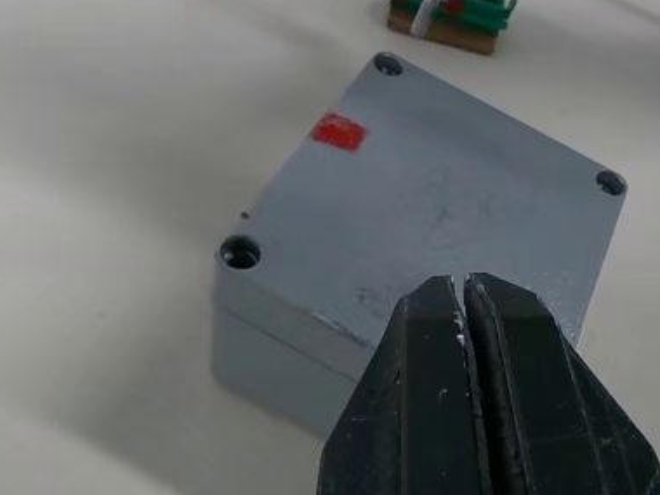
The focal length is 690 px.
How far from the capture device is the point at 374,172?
14.4cm

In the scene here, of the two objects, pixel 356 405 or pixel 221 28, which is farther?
pixel 221 28

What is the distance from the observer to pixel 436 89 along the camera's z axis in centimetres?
15.9

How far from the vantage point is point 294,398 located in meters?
0.150

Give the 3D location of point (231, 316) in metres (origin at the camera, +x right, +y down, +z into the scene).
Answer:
(-0.019, 0.014, 0.137)

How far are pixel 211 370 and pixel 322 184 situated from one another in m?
0.055

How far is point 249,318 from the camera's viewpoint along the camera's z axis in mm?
134

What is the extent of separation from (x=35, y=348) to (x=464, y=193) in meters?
0.103

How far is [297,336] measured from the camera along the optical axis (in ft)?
0.426

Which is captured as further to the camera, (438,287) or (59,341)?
(59,341)

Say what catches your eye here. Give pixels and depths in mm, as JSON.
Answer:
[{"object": "lid", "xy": [429, 202], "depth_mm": 143}]

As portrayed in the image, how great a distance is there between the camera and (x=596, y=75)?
0.263m

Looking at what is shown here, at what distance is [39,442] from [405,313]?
0.107m

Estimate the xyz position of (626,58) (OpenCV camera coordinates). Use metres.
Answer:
(0.123, -0.079, 0.273)

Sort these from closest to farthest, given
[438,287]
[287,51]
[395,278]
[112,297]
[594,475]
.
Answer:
[594,475]
[438,287]
[395,278]
[112,297]
[287,51]

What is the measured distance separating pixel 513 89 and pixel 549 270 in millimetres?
131

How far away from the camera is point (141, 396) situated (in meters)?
0.159

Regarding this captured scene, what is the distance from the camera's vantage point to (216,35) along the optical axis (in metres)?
0.239
